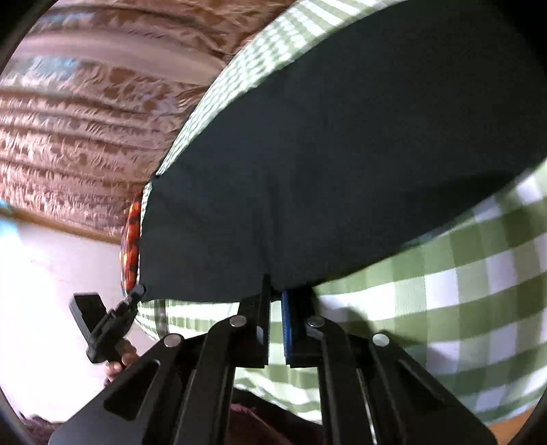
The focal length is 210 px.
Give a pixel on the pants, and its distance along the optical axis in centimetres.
<342, 171>, 10.0 cm
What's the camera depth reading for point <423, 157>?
Approx. 7.0 cm.
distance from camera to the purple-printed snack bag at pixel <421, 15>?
Not in frame.
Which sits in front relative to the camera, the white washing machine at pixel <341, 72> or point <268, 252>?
No white washing machine in this image.
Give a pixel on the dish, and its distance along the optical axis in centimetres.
Not in the image.
